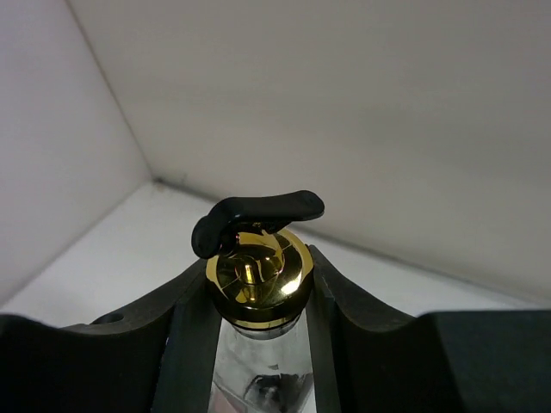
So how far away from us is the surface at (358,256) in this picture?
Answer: 65.4 cm
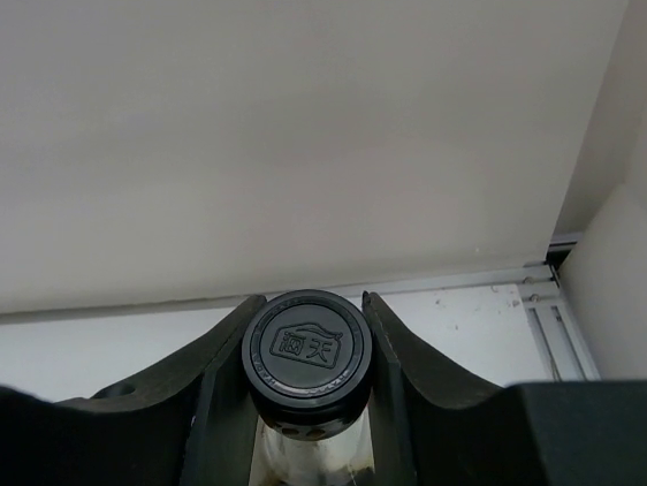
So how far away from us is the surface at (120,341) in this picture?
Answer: 65.7 cm
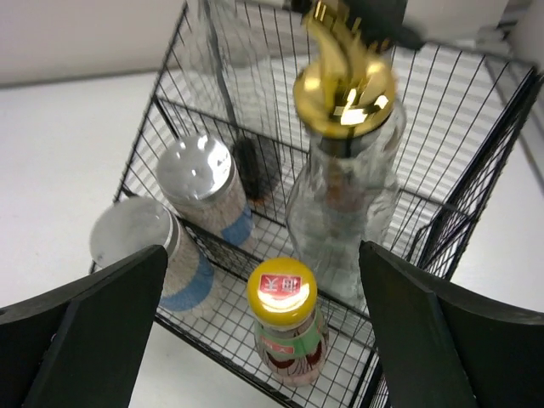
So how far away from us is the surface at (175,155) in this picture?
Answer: 24.9 cm
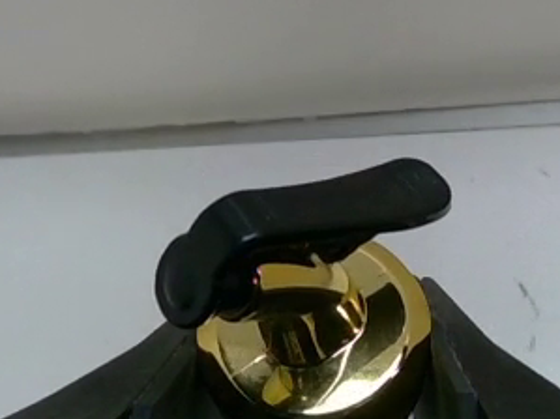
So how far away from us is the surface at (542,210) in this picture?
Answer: 44.8 cm
